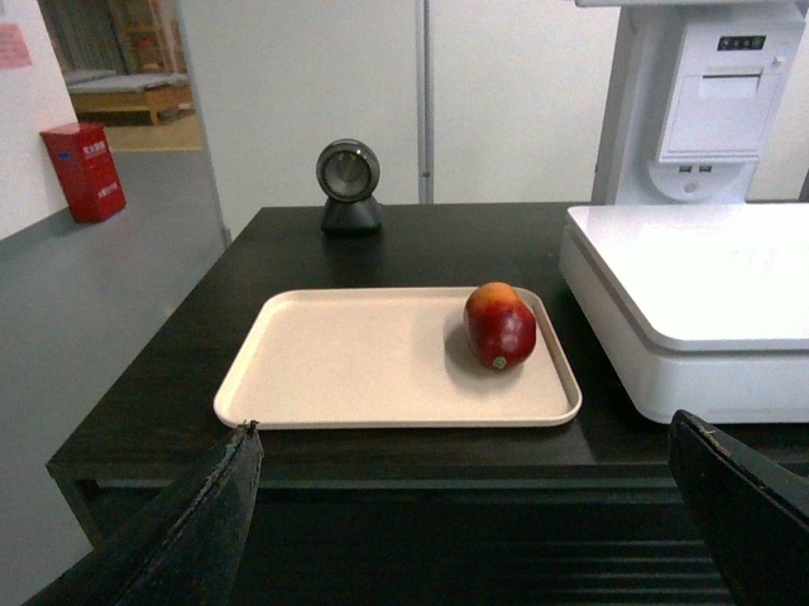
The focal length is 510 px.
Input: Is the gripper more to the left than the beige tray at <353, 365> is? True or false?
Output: False
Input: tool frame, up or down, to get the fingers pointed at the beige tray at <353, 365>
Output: Down
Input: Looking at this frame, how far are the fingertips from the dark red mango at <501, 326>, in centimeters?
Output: 33.6 centimeters
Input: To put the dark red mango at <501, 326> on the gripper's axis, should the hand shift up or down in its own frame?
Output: Down
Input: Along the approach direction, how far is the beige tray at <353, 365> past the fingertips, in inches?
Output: 12.1 inches
